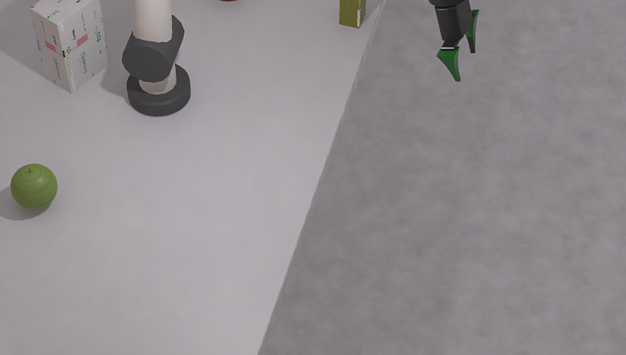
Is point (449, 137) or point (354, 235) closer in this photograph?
point (354, 235)

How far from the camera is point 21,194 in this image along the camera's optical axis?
1.994 meters

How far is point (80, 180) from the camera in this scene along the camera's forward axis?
2.082 m

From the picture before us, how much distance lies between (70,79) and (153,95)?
0.517 feet

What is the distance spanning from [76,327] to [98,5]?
1.957 ft

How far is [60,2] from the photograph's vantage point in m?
2.130

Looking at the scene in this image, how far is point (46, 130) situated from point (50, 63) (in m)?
0.127

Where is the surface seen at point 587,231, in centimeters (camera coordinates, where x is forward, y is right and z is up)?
(305.0, 68.4, -13.5)

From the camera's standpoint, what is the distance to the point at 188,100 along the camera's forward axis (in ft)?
7.222

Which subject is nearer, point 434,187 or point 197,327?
point 197,327

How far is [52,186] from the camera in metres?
2.009

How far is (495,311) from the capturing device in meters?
2.892

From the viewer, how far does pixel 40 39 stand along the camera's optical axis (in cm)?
216.5

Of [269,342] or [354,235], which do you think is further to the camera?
[354,235]

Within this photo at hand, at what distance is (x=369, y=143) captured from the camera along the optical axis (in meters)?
3.242

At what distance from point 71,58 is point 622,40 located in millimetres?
1886

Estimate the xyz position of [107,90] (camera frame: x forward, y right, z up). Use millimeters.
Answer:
(2224, -373, 157)
